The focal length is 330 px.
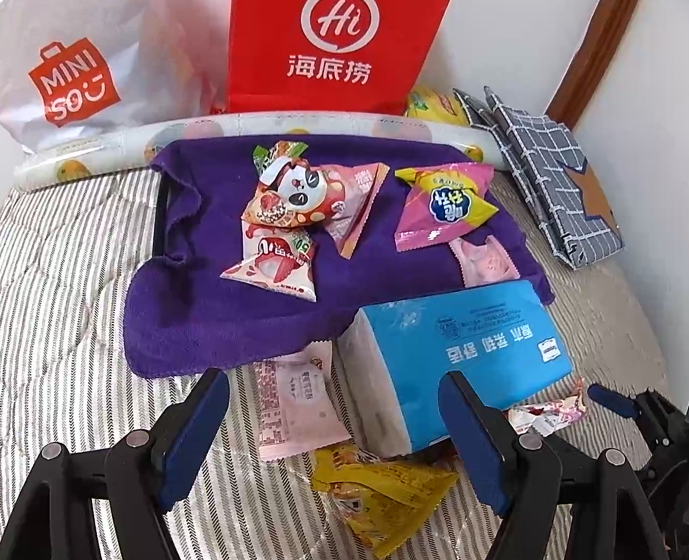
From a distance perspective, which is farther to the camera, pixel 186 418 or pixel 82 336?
pixel 82 336

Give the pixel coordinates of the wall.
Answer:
[513, 7]

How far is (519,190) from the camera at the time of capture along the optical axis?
17.23 inches

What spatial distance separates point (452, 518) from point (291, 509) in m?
0.109

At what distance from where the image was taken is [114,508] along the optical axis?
0.138ft

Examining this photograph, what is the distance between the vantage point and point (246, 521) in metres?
0.145

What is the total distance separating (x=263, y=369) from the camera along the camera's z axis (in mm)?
199

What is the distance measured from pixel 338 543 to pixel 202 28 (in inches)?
21.29

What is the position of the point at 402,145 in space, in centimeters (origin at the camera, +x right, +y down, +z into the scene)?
(6.8, -15.6, 35.2)

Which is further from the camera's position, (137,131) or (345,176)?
(137,131)

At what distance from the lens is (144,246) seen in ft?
0.773

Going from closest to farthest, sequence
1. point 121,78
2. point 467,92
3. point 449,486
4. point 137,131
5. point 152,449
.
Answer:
point 152,449 < point 449,486 < point 121,78 < point 137,131 < point 467,92

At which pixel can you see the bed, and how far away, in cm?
(63, 309), 18.5 cm

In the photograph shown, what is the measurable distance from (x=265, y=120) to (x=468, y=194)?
209 mm

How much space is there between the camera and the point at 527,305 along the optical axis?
215mm

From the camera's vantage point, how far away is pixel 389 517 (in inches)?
5.32

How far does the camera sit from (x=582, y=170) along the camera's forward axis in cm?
46.4

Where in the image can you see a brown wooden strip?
(598, 28)

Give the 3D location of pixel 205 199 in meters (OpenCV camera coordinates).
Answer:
(-0.125, -0.074, 0.270)

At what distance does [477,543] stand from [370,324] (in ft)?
0.590
